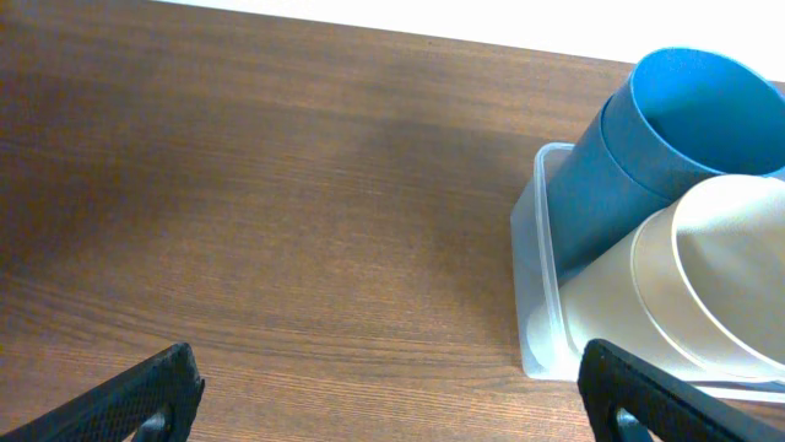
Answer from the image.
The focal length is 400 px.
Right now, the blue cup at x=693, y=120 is 0.28 metres from the gripper tips.
